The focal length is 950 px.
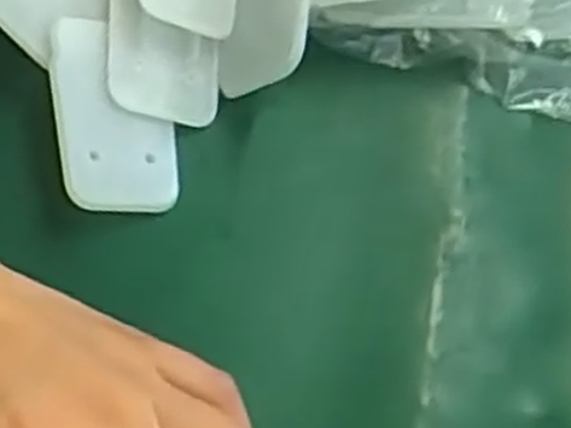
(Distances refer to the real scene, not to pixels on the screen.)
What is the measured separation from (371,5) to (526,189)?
0.079 m

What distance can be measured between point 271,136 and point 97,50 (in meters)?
0.067

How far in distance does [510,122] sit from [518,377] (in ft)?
0.287

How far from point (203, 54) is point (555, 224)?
126mm

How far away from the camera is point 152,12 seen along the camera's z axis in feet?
1.059

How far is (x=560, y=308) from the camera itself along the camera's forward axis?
0.320 m

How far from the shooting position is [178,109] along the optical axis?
1.069ft

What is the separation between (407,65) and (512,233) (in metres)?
0.068

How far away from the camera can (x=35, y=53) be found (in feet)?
1.016

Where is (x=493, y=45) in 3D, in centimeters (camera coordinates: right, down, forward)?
(6.8, -5.8, 34.2)

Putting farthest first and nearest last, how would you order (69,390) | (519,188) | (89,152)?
(519,188) → (89,152) → (69,390)

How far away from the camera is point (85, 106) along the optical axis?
30.8 centimetres

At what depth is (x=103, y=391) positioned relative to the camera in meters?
0.246

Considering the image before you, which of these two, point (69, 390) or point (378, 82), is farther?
point (378, 82)

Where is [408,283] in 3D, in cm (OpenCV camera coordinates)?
(3.7, 2.2, 31.8)

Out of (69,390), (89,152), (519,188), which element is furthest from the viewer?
(519,188)

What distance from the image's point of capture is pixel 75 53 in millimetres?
312

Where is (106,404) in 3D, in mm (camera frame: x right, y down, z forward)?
(-46, 50, 244)

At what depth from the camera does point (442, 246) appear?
0.324 metres

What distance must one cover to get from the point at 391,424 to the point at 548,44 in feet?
0.453

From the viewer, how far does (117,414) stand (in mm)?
244

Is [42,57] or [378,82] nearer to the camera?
[42,57]

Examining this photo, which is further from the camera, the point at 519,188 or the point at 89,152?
the point at 519,188
